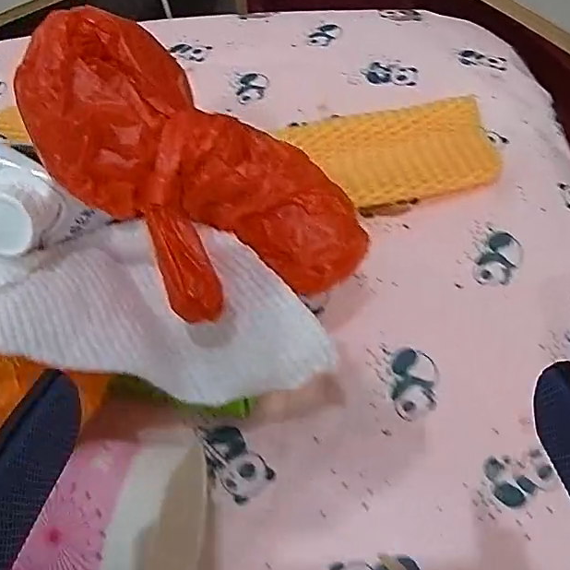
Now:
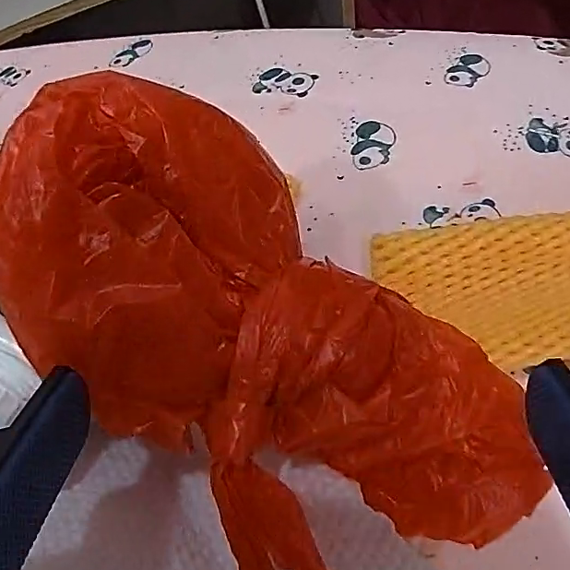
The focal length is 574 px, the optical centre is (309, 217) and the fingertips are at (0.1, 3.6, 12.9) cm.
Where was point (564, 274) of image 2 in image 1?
[385, 150]
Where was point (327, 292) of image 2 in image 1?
[211, 120]
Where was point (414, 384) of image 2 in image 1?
[257, 164]
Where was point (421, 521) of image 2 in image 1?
[272, 249]
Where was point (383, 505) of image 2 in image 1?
[251, 242]
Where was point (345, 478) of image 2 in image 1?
[228, 231]
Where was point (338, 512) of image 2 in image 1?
[226, 249]
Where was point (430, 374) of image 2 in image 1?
[270, 159]
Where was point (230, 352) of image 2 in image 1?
[157, 146]
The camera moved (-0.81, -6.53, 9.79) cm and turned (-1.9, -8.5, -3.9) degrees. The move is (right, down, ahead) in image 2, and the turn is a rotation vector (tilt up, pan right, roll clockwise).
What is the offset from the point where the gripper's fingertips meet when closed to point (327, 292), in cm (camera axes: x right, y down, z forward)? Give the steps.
In image 1: (211, 120)
Lens distortion: small
Without the rotation = (211, 120) rotated by (1.9, 8.5, 3.9) degrees = (304, 98)
Parallax in y = 98 - 292 = -194 px
Pixels from centre = 98 - 217 = -119 px
Depth = (focal length · move down - pixels from centre · move ahead) / parallax = (574 · (-6.53) - (-119) · 9.79) / (-194) = (-3748.22 - (-1165.01)) / (-194) = -2583.21 / (-194) = 13.3 cm
Right of the camera = (x - centre x) · depth / focal length = (327 - 309) · 13.3 / 574 = 0.4 cm
Down from the camera = (y - centre y) · depth / focal length = (292 - 217) · 13.3 / 574 = 1.7 cm
Offset = (right, down, depth) - fingertips = (0.4, 1.7, 13.3) - (0.1, 3.6, 12.9) = (0.3, -1.9, 0.4) cm
Between the fingers? maybe
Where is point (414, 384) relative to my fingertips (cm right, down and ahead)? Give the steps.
In image 1: (257, 164)
Lens distortion: small
Without the rotation = (257, 164) rotated by (1.9, 8.5, 3.9) degrees = (347, 144)
Parallax in y = 144 - 384 = -240 px
Pixels from centre = 144 - 217 = -73 px
Depth = (focal length · move down - pixels from centre · move ahead) / parallax = (574 · (-6.53) - (-73) · 9.79) / (-240) = (-3748.22 - (-714.67)) / (-240) = -3033.55 / (-240) = 12.6 cm
Right of the camera = (x - centre x) · depth / focal length = (414 - 309) · 12.6 / 574 = 2.3 cm
Down from the camera = (y - centre y) · depth / focal length = (384 - 217) · 12.6 / 574 = 3.7 cm
Offset = (right, down, depth) - fingertips = (2.3, 3.7, 12.6) - (0.1, 3.6, 12.9) = (2.2, 0.1, -0.3) cm
Between the fingers? maybe
